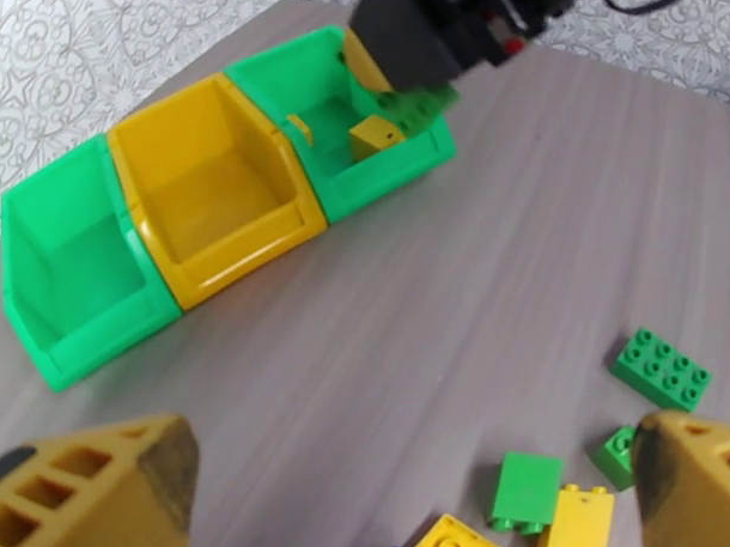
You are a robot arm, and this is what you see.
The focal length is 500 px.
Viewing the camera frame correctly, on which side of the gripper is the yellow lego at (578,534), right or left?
right
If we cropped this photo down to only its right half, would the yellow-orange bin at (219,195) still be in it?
no
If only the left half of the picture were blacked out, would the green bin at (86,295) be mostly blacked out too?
yes
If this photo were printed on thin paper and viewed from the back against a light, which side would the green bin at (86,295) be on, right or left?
right
